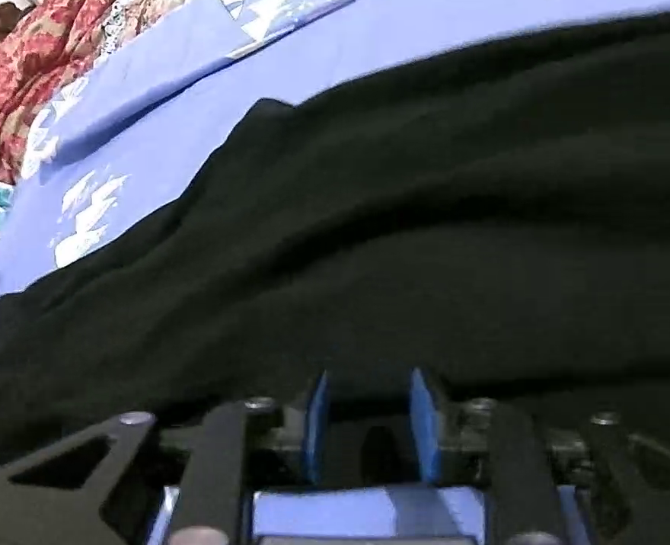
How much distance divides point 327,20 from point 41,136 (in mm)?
628

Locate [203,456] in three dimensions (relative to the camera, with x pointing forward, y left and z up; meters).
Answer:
(0.078, 0.019, -0.027)

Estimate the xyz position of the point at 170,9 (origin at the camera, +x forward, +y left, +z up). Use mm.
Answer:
(720, 237, 369)

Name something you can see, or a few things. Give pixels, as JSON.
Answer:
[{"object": "black pants", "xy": [531, 212]}]

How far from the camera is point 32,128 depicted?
2.985 ft

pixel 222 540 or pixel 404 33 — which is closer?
pixel 222 540

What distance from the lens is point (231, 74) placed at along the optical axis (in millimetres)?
577

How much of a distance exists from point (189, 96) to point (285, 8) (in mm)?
151

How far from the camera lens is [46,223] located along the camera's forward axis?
70.7cm

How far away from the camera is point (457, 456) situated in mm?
86

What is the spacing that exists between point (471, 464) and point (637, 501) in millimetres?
31

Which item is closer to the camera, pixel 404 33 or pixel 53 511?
pixel 53 511

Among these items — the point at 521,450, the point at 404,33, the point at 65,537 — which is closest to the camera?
the point at 65,537

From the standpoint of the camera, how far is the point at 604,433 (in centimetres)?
7.8

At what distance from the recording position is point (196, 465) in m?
0.075

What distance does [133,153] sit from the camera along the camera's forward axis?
2.035 feet

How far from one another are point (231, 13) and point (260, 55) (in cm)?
11.5

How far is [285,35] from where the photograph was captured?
548 mm
